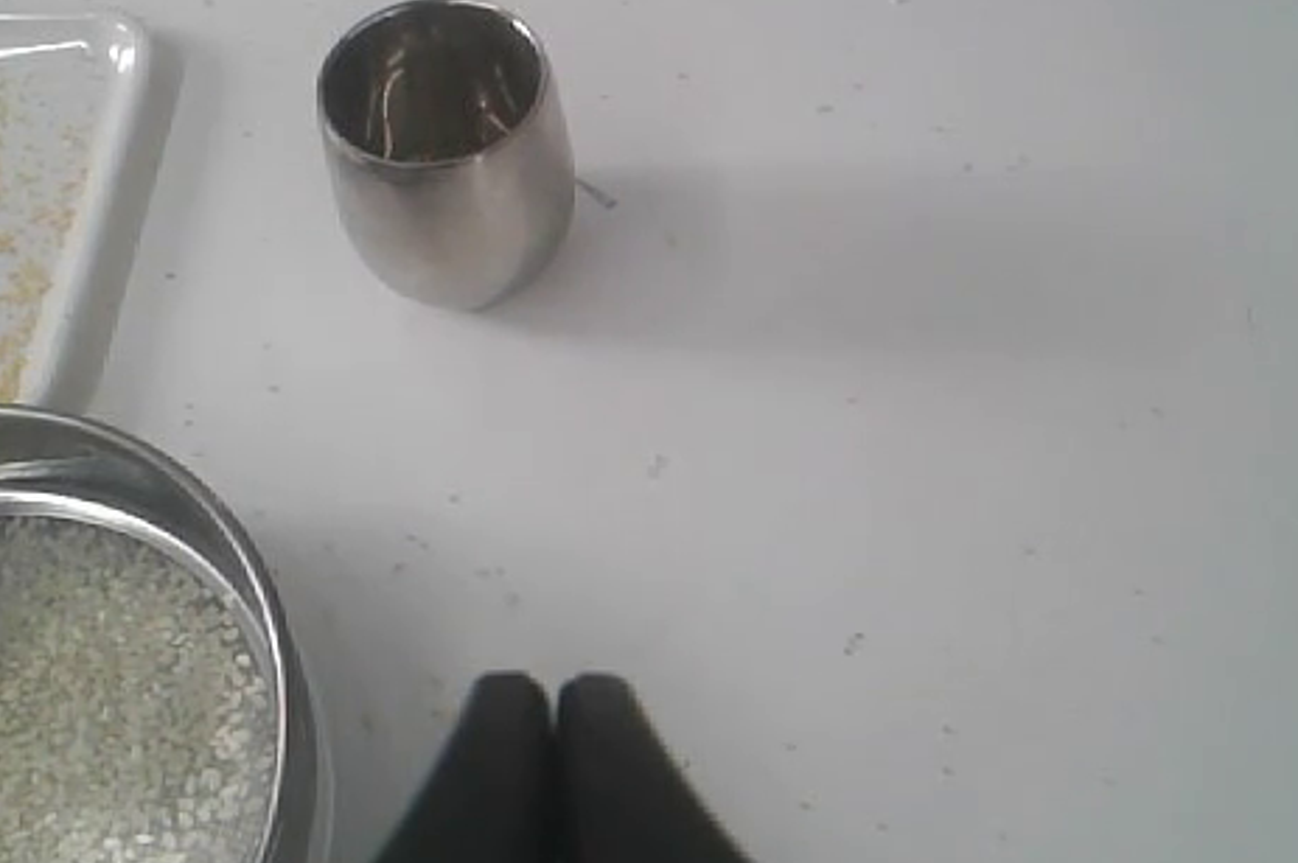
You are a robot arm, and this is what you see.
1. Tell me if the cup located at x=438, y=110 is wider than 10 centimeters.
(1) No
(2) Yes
1
